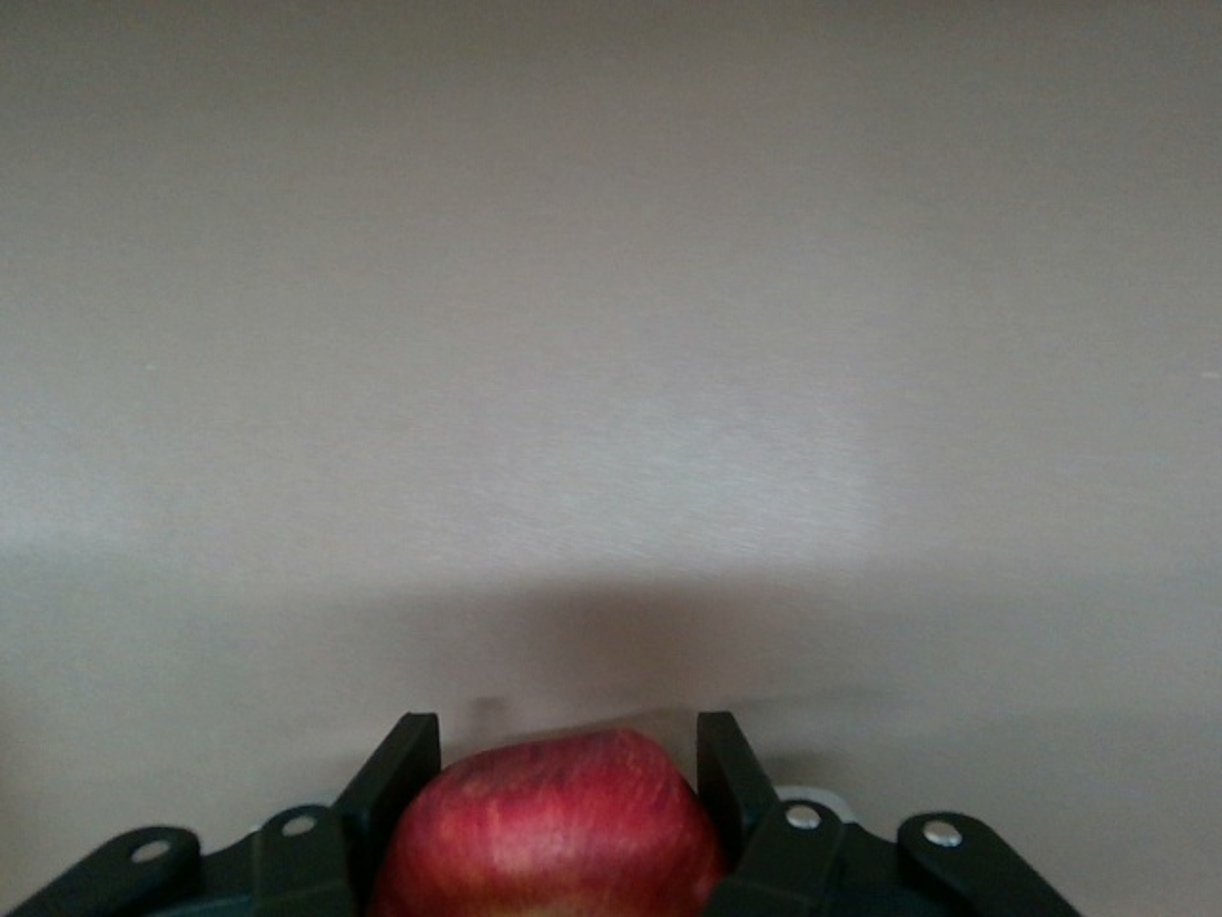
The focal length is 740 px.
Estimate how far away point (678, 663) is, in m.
0.179
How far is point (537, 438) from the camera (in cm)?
18.6
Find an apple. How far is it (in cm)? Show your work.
Location: (547, 830)
Edges: (396, 822), (709, 822)
Span in pixels = 709 - 396 = 313 px
Physical span ~ 5.4 cm
Depth = focal length * physical span / span in pixels = 740 * 5.4 / 313 = 12.8 cm
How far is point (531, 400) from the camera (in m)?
0.187
